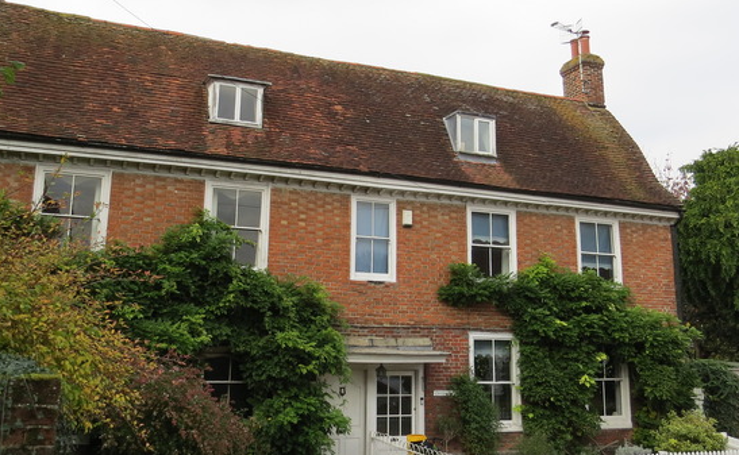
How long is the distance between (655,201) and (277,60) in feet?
32.4

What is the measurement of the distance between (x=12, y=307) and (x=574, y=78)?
18.0m

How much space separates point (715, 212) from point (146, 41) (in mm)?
21302

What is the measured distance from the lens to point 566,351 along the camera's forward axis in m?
14.6

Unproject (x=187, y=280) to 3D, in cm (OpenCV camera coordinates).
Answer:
(-312, 90, 1160)

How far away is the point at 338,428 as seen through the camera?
38.8 feet

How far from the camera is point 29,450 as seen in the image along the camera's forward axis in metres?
4.46

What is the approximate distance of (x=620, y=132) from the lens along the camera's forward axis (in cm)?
1915

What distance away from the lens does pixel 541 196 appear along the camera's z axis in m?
15.4

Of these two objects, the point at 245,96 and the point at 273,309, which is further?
the point at 245,96

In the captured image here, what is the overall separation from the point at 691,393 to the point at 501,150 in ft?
22.6

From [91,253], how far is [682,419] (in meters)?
12.2

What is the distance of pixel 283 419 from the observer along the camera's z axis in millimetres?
11290

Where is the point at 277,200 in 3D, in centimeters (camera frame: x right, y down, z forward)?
(-182, -54, 1341)

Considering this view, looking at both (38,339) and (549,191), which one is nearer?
(38,339)

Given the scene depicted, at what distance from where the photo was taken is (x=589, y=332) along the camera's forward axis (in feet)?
48.0

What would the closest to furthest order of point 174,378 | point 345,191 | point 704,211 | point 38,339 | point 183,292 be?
point 38,339, point 174,378, point 183,292, point 345,191, point 704,211

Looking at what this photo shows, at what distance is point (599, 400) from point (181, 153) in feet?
34.5

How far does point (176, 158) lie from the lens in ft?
41.2

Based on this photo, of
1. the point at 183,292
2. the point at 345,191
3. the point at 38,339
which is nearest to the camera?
the point at 38,339

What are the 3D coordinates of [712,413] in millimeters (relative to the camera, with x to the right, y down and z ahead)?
(8570, 4652, 17226)

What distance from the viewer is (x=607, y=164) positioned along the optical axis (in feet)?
57.6

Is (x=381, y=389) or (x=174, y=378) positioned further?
(x=381, y=389)
